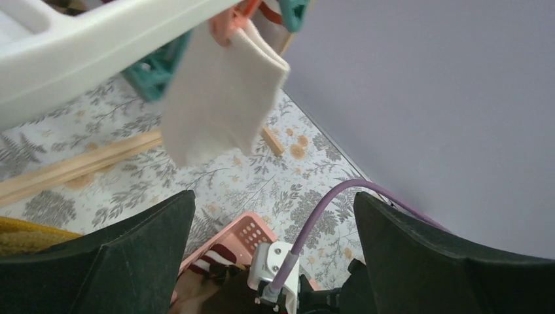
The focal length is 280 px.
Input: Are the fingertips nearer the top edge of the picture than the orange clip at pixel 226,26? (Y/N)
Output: N
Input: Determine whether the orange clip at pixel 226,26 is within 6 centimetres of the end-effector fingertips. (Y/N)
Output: N
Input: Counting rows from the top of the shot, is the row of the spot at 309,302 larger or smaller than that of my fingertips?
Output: larger
